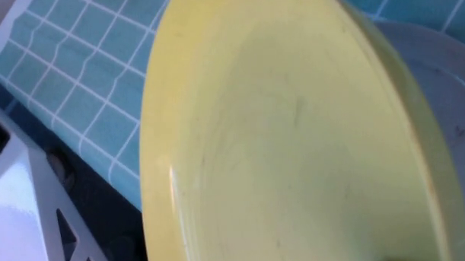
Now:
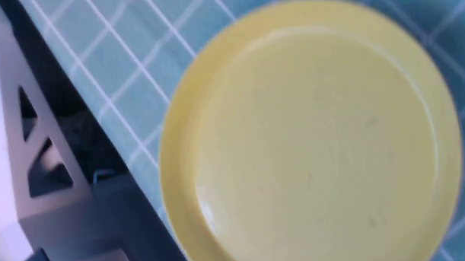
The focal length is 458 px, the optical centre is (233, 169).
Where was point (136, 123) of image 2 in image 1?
hidden
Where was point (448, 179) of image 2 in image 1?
out of view
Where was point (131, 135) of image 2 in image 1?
hidden
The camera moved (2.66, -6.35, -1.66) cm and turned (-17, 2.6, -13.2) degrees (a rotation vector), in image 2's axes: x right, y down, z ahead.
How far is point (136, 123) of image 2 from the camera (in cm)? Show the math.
Match in image 1: hidden, so can't triangulate
Depth by eye ≈ 39.1 cm
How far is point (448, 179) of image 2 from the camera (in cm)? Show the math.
Match in image 1: out of view, so can't triangulate
Depth by eye ≈ 27.5 cm
